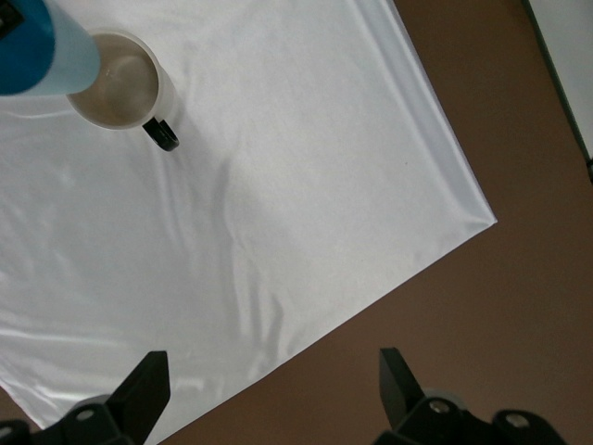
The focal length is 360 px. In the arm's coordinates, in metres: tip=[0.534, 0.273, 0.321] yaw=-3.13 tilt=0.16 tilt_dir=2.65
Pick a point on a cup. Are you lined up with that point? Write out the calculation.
Cup: at (42, 51)
Going straight down, the gripper lands at: (253, 222)
Offset right in the image ≈ -0.144 m
Offset up in the image ≈ 0.162 m
Image right, in the arm's axes = (cos(yaw), sin(yaw)) = (cos(-3.13), sin(-3.13)) = (-1.000, -0.012)
Image up, in the arm's axes = (-sin(yaw), cos(yaw)) = (0.012, -1.000)
Move = offset right · image right + offset up · image up = -0.144 · (-1.000, -0.012) + 0.162 · (0.012, -1.000) = (0.146, -0.160) m
Goal = tip + move = (0.534, 0.273) + (0.146, -0.160) = (0.680, 0.113) m
Distance to move = √(0.146² + (-0.160)²) = 0.217 m
Lined up (within 0.02 m)? 0.217 ≥ 0.02, so no
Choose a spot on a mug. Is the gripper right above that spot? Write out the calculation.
Mug: at (120, 83)
Going straight down, the gripper lands at: (253, 222)
Offset right in the image ≈ -0.149 m
Offset up in the image ≈ 0.174 m
Image right, in the arm's axes = (cos(yaw), sin(yaw)) = (cos(-3.13), sin(-3.13)) = (-1.000, -0.012)
Image up, in the arm's axes = (-sin(yaw), cos(yaw)) = (0.012, -1.000)
Move = offset right · image right + offset up · image up = -0.149 · (-1.000, -0.012) + 0.174 · (0.012, -1.000) = (0.151, -0.172) m
Goal = tip + move = (0.534, 0.273) + (0.151, -0.172) = (0.685, 0.101) m
Distance to move = √(0.151² + (-0.172)²) = 0.229 m
Lined up (within 0.02 m)? 0.229 ≥ 0.02, so no
